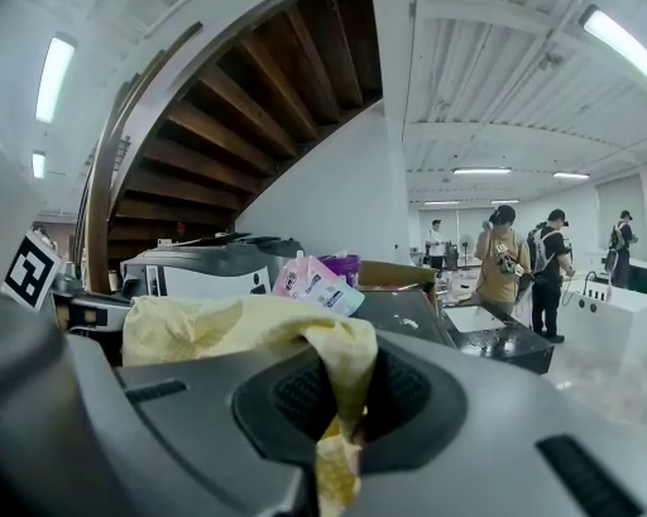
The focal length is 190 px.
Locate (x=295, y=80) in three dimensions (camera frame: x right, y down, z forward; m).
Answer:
(-0.253, -1.238, 1.031)

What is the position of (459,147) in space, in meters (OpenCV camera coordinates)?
(2.126, -1.771, 2.252)

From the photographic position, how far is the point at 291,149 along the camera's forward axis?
1.623 metres

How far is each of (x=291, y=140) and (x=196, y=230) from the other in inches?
51.81

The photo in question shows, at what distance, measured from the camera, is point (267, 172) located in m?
1.734

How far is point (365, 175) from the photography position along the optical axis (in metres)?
1.649

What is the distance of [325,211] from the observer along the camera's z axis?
1784 mm

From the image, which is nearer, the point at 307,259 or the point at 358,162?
the point at 307,259

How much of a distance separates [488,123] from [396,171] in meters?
1.595

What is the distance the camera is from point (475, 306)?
1108mm

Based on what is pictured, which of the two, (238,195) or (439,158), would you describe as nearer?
(238,195)

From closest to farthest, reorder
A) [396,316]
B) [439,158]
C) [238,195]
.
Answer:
1. [396,316]
2. [238,195]
3. [439,158]

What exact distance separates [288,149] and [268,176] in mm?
380

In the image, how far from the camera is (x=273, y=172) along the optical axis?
179.3 centimetres

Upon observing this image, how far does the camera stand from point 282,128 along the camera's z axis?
1.437m

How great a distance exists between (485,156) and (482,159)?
167 mm

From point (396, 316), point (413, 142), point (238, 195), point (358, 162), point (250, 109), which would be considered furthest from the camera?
point (413, 142)

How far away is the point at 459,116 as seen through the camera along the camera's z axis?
62.90 inches

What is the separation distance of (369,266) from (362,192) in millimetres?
809

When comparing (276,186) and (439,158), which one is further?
(439,158)

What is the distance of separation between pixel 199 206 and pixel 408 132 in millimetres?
2626

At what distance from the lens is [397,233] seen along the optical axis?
175.9 centimetres

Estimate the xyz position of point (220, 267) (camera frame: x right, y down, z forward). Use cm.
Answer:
(-39.7, 3.8, 71.3)
